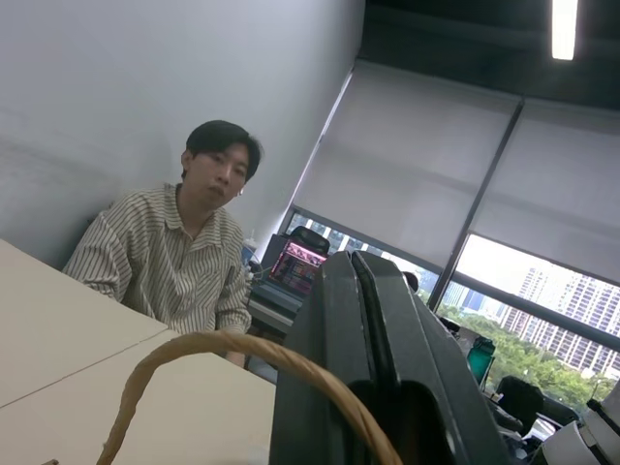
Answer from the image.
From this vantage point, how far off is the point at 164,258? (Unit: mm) Looks like 944 mm.
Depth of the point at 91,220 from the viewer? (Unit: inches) Depth: 39.7 in.
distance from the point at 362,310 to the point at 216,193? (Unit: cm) They're about 92.8 cm apart.
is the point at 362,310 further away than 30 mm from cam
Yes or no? Yes.
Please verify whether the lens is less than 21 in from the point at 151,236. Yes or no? No.
